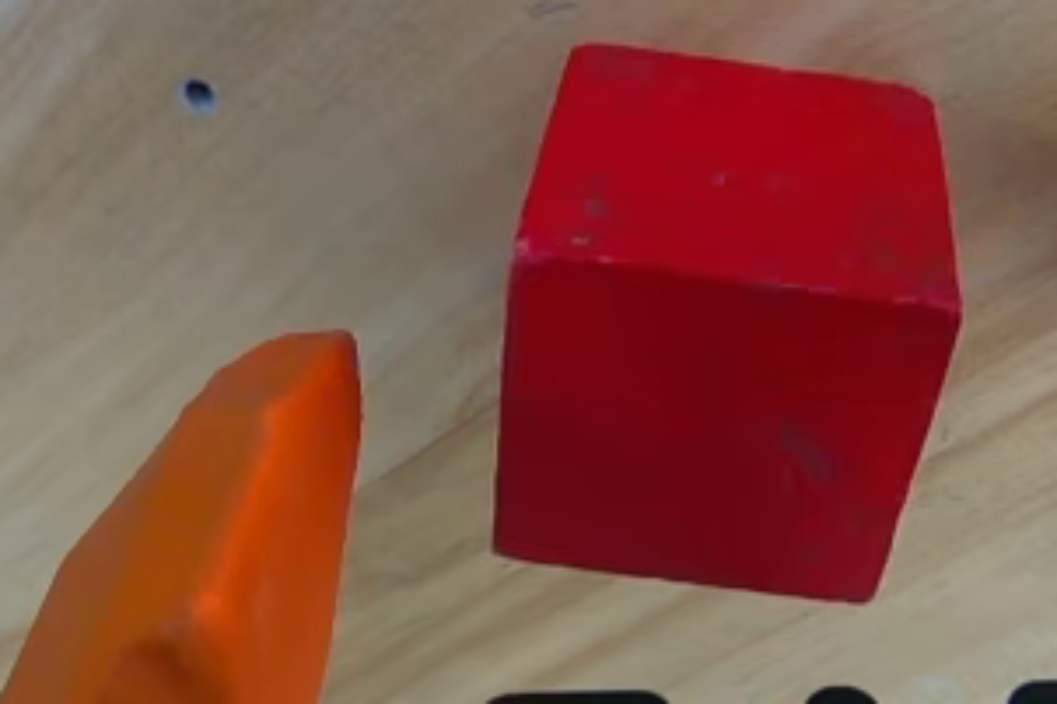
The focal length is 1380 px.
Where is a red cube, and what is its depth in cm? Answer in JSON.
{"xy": [733, 309], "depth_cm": 12.0}
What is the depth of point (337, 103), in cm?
15.8
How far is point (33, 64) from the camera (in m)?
0.158
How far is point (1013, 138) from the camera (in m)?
0.154
